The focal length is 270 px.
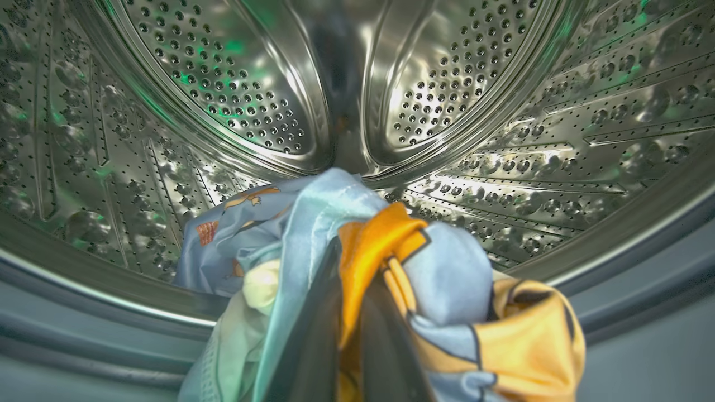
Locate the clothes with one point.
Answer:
(447, 279)

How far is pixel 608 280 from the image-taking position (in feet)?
0.403

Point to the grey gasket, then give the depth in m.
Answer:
(83, 335), 0.110 m

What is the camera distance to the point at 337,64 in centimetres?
31.4

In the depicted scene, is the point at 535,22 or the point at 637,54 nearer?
the point at 637,54

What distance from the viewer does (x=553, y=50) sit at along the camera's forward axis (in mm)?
305

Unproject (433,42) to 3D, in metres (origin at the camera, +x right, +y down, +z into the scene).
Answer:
(0.092, -0.177, 0.320)

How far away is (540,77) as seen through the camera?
0.318 m

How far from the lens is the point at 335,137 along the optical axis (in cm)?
39.1

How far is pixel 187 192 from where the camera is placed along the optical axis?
1.037 ft

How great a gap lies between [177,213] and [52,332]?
201 mm

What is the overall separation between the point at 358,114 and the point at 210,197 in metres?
0.209

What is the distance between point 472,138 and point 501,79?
8.1 cm

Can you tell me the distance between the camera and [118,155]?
270mm

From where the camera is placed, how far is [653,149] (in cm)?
19.9

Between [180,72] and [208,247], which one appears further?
[180,72]

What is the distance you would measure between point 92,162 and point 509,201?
1.349 ft

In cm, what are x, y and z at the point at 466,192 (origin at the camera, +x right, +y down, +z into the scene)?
(13.8, -0.1, 34.3)

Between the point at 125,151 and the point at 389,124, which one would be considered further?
the point at 389,124
